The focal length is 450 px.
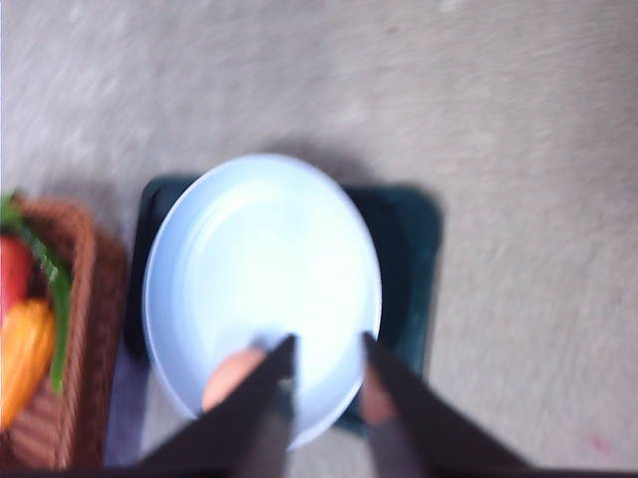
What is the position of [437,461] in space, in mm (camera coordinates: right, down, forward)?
(16, 33, 68)

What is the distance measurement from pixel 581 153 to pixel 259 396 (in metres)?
0.229

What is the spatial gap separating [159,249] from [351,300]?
0.159 m

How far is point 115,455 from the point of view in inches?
15.81

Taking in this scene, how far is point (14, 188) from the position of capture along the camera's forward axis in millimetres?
507

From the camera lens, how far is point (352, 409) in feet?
0.955

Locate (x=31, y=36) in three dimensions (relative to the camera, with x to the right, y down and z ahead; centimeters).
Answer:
(-33.8, -23.0, 51.3)

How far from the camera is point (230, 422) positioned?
0.077m

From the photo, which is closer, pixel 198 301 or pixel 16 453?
pixel 198 301

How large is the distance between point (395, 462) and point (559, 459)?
0.200 metres

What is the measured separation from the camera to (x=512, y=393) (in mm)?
252

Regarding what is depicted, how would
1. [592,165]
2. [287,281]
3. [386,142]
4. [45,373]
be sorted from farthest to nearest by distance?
[45,373]
[287,281]
[386,142]
[592,165]

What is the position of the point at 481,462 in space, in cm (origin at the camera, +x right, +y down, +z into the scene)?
(2.3, 3.3, 6.7)

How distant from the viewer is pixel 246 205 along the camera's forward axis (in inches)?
13.04

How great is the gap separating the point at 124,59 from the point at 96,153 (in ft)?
0.309

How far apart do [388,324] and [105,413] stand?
0.280 m

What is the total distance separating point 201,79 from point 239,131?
2.58 inches

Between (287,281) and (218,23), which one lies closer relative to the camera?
(287,281)

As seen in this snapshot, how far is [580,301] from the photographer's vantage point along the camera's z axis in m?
0.239

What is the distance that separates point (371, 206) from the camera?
294 mm

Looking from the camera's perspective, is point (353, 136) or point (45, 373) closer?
point (353, 136)

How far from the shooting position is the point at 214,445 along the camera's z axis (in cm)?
7.0

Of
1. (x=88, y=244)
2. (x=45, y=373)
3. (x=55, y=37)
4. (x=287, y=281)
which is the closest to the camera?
(x=287, y=281)
